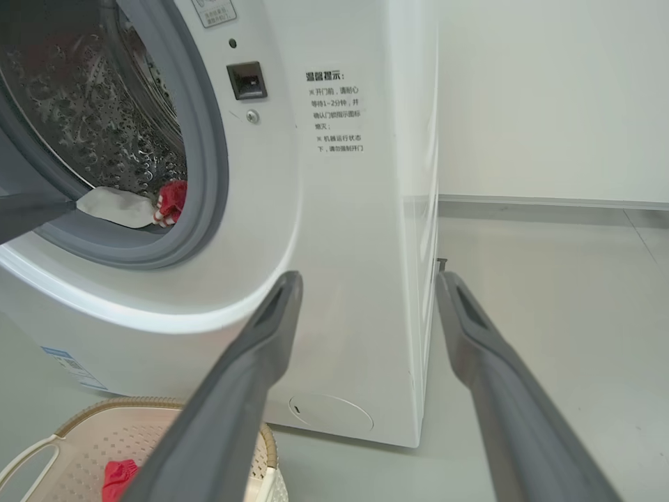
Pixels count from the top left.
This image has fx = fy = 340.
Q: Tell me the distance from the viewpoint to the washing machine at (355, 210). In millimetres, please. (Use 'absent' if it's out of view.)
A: Roughly 235 mm.
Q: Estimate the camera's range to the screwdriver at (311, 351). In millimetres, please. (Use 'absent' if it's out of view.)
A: absent
